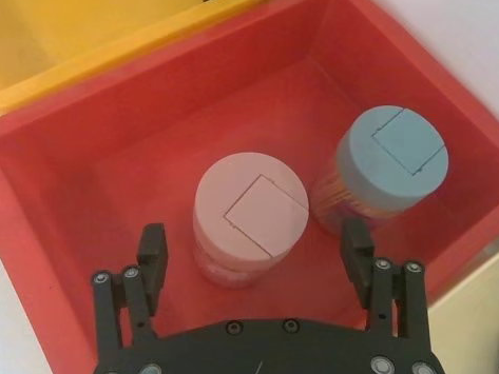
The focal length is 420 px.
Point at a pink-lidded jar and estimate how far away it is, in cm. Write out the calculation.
Location: (250, 211)
Endpoints: (193, 220), (307, 220)
Span in the image = 307 − 193 = 114 px
Actual span ≈ 4.8 cm
Depth = focal length × actual span ÷ span in the image = 420 × 4.8 ÷ 114 = 17.7 cm
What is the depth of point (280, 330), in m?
0.114
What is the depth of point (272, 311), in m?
0.237
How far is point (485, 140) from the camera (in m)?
0.224
